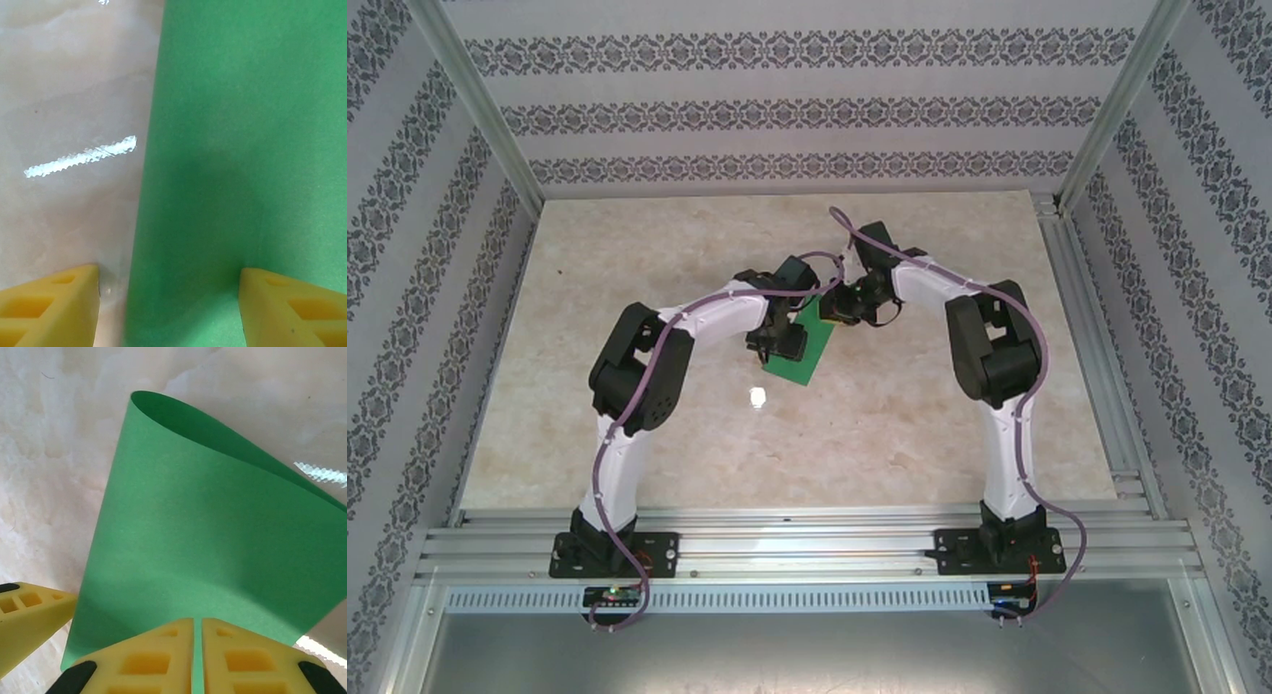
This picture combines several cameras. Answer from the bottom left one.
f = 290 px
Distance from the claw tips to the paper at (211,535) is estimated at 3.5 centimeters.
